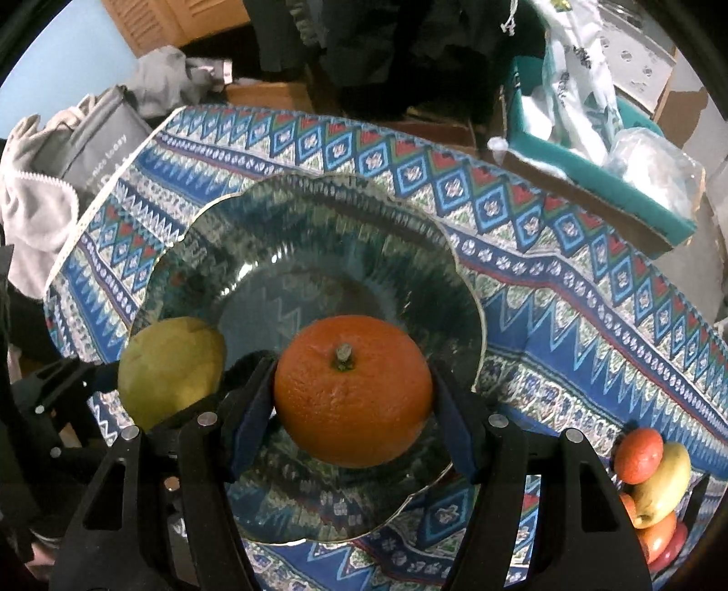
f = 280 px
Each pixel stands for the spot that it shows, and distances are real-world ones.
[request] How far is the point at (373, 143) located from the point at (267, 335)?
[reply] Somewhere around 18.8 cm.
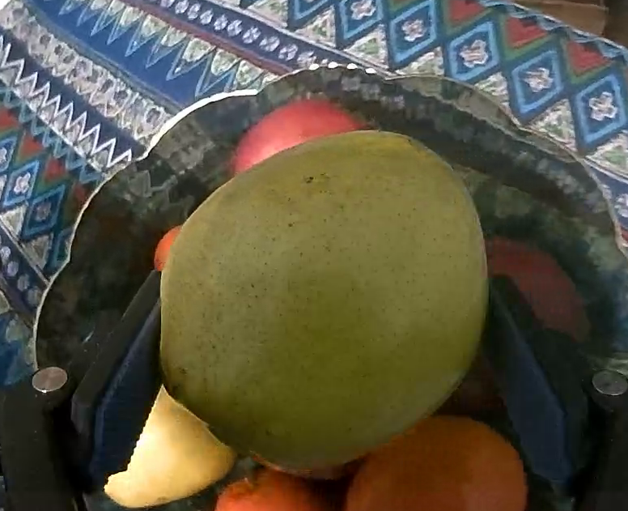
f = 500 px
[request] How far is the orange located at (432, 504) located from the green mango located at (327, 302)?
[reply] Somewhere around 9.0 cm.
